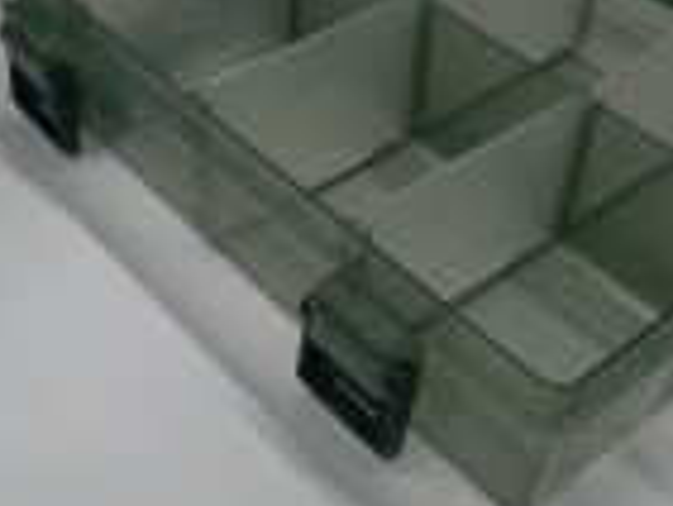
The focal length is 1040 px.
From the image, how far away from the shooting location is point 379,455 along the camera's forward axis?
20.3 cm

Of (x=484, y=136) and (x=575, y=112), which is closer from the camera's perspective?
(x=575, y=112)

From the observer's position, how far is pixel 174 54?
0.879 feet

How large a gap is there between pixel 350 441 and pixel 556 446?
4.8 cm

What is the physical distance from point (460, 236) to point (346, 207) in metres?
0.045

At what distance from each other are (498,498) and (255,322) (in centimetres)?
6.6

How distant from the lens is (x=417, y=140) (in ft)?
0.884

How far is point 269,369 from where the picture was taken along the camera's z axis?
21.7cm

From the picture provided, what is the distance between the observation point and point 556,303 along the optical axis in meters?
0.232

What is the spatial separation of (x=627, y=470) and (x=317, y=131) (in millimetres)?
101

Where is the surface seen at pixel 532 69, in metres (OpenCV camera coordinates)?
(0.041, -0.038, 0.227)

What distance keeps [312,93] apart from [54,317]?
0.075 m

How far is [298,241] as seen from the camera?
0.204 meters

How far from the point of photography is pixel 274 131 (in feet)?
0.760

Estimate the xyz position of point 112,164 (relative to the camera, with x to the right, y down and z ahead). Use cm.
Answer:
(-5.7, -2.2, 26.2)

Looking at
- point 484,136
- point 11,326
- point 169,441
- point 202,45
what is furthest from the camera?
point 202,45

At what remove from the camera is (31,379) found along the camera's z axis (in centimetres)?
21.3

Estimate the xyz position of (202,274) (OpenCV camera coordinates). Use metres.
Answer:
(-0.031, 0.005, 0.236)

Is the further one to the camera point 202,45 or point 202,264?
point 202,45

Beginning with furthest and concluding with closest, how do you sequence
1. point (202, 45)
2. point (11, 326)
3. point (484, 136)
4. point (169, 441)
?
point (202, 45) > point (484, 136) > point (11, 326) > point (169, 441)

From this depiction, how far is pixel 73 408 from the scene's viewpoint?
0.208m
